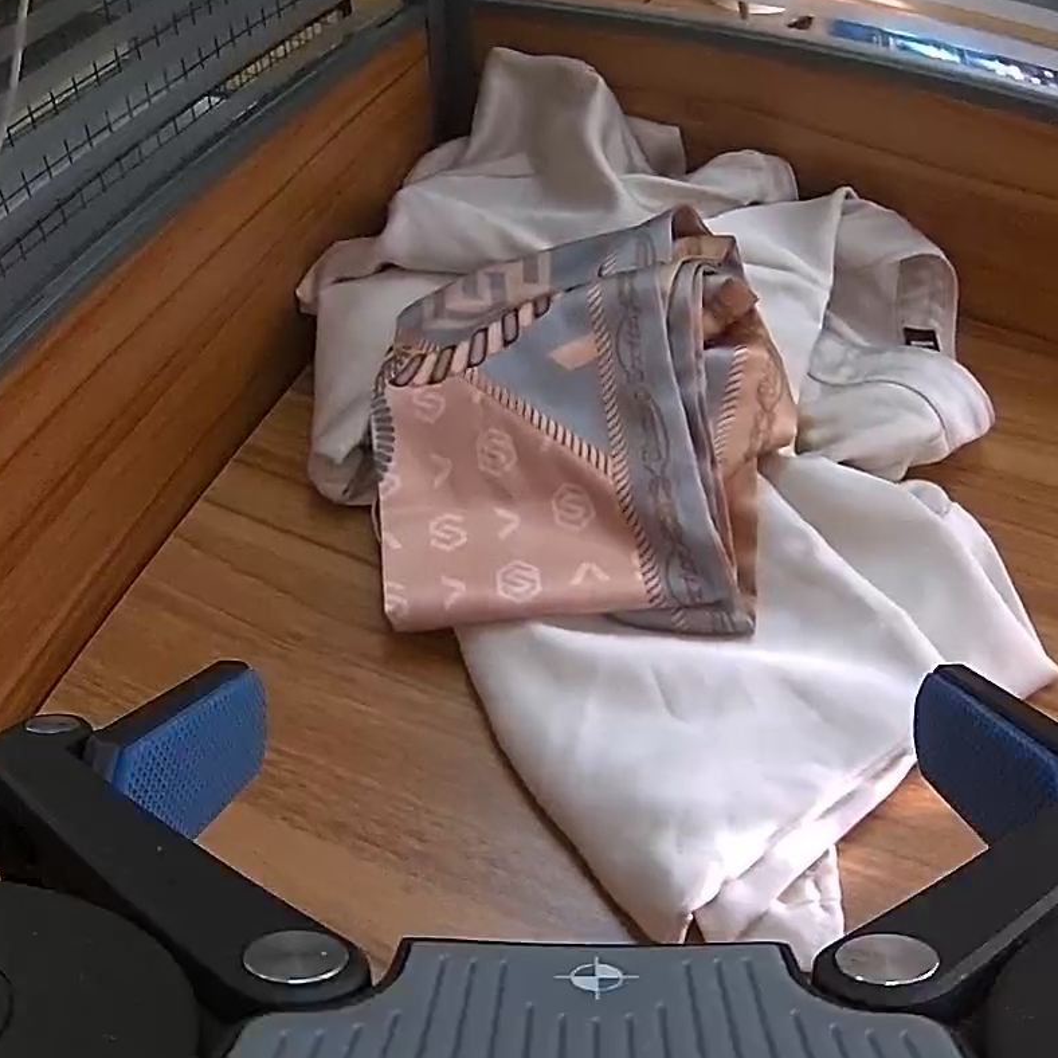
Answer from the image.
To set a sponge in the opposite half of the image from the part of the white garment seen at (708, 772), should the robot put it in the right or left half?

Left

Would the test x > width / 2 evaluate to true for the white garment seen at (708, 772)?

Yes

